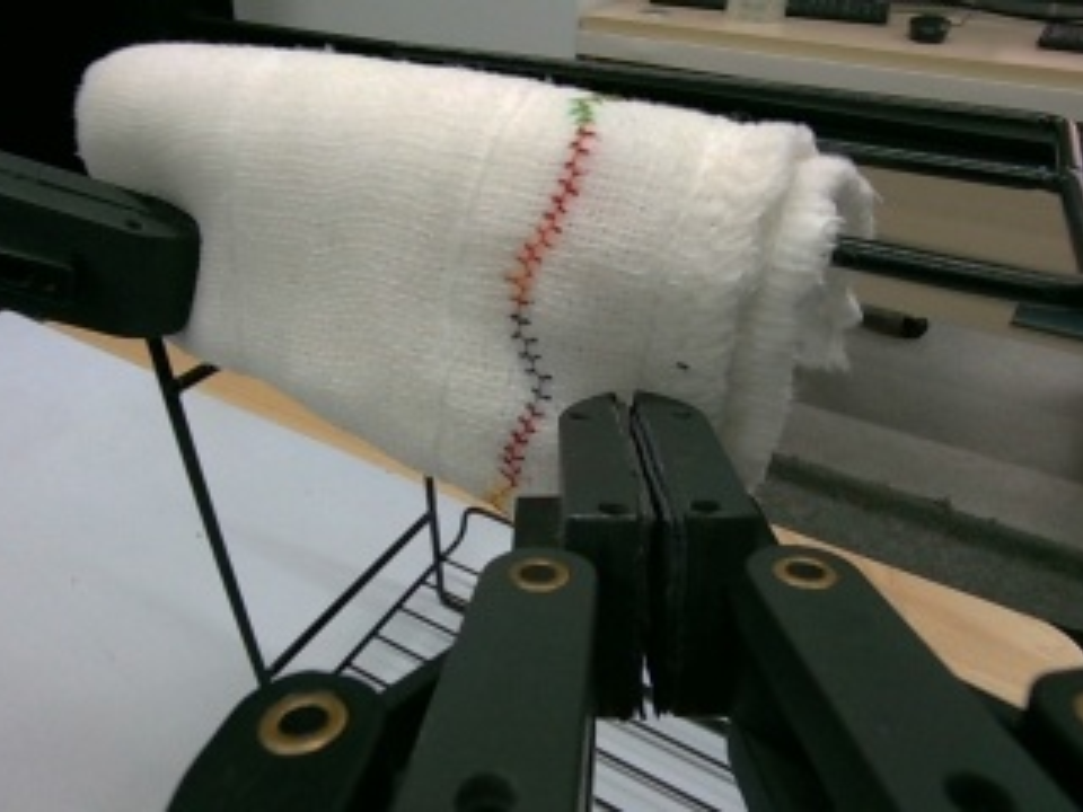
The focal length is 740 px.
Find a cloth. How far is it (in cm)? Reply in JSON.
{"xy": [404, 255], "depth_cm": 13.4}
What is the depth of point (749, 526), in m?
0.075
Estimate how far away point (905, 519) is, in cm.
132.7
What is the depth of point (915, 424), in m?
1.564
